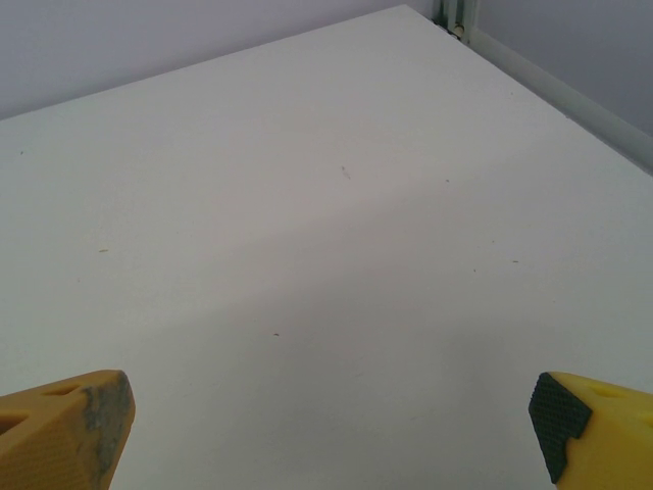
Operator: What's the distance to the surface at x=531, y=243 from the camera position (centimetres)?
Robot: 20.4 cm
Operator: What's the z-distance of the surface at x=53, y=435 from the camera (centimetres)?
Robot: 7.1 cm
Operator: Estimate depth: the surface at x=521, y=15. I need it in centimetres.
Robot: 37.6 cm
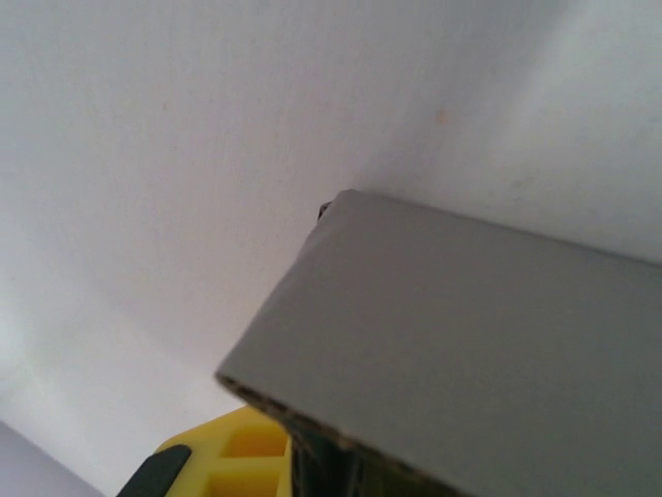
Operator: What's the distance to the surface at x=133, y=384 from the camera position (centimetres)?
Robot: 17.6 cm
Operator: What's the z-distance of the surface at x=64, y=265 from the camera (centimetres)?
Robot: 13.9 cm
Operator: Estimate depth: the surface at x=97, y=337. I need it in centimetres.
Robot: 16.0 cm
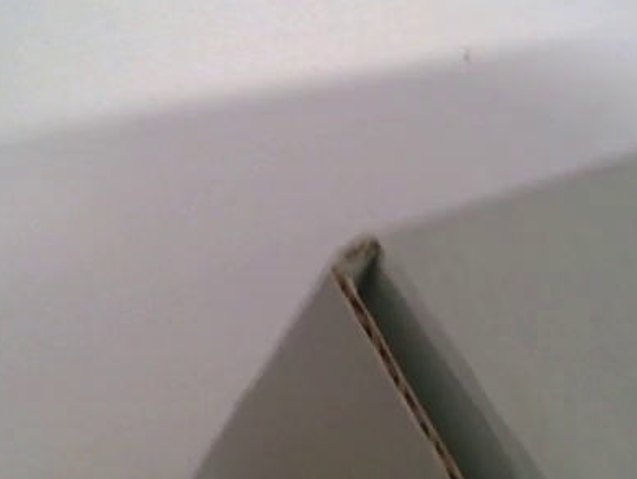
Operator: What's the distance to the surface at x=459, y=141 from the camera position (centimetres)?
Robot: 21.5 cm
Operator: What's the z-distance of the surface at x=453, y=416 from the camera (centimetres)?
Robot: 6.3 cm
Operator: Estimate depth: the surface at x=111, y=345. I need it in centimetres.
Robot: 14.4 cm
